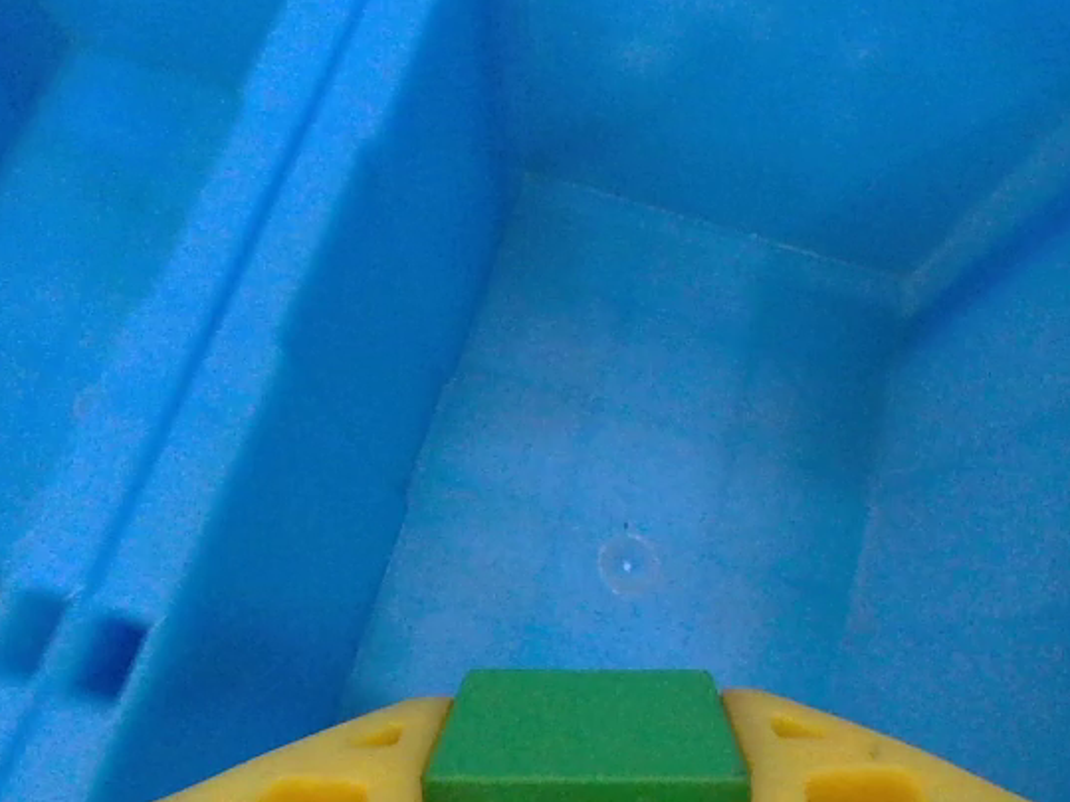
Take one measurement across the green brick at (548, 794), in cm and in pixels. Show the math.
Actual size ≈ 2.9 cm
Edges: (423, 794), (749, 794)
Size in pixels = 749 - 423 = 326 px
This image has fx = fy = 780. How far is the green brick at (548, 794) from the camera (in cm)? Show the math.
Distance from the camera = focal length × actual size / size in pixels = 780 × 2.9 / 326 = 6.9 cm
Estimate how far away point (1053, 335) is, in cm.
15.5
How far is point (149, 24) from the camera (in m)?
0.226
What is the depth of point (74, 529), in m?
0.101
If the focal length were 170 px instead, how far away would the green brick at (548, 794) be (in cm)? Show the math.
Distance from the camera = focal length × actual size / size in pixels = 170 × 2.9 / 326 = 1.5 cm
